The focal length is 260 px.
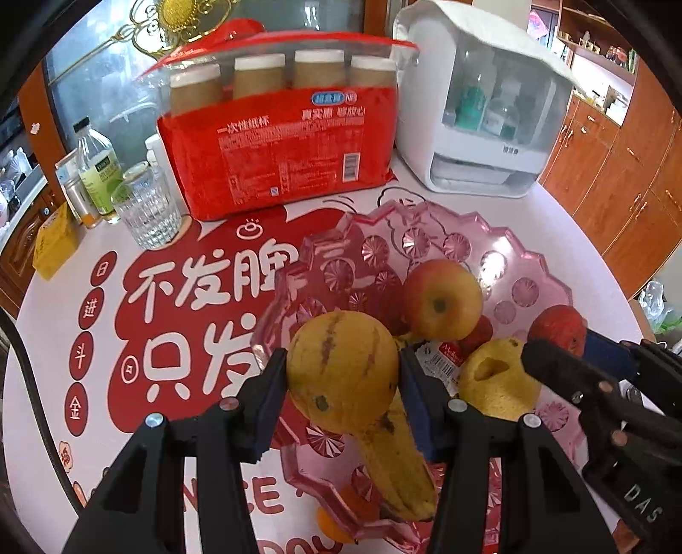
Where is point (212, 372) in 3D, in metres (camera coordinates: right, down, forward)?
(-0.111, 0.073, 0.203)

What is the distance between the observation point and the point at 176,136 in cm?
20.0

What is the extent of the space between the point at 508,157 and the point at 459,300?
27.2 centimetres

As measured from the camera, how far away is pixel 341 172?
12.35 inches

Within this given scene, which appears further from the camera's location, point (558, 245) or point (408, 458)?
point (558, 245)

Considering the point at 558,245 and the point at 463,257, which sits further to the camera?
the point at 558,245

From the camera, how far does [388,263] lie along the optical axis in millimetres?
237

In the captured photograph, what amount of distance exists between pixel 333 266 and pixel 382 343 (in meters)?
0.12

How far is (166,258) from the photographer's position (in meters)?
0.28

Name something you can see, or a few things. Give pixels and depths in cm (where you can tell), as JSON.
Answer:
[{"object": "yellow pear", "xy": [497, 377], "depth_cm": 14.9}, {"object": "yellow box", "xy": [56, 247]}, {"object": "yellow-red apple", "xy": [441, 298], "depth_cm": 18.4}, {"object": "pink glass plate", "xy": [533, 272]}, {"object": "bottle", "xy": [96, 170]}, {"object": "glass tumbler", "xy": [147, 209]}]

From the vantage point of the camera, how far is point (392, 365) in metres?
0.10

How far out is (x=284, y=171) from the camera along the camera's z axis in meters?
0.28

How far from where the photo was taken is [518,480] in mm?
45

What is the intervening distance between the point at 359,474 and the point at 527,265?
235mm

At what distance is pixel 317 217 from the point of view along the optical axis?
1.041 feet

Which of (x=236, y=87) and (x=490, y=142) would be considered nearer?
(x=236, y=87)

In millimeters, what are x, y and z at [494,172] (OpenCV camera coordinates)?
(249, -186, 337)

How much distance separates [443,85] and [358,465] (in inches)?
14.68
